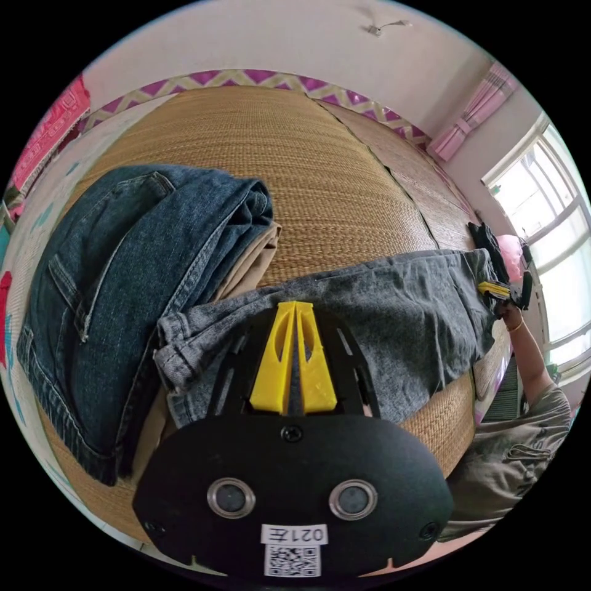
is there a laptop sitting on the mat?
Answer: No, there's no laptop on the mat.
What's the range from the camera to the woven mat at 320,160?
Answer: 361 mm.
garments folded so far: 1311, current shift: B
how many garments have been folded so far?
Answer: 1311 garments have been folded so far.
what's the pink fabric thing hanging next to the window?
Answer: It's a curtain.
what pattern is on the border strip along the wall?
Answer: It has a zigzag pattern in purple, white and tan.
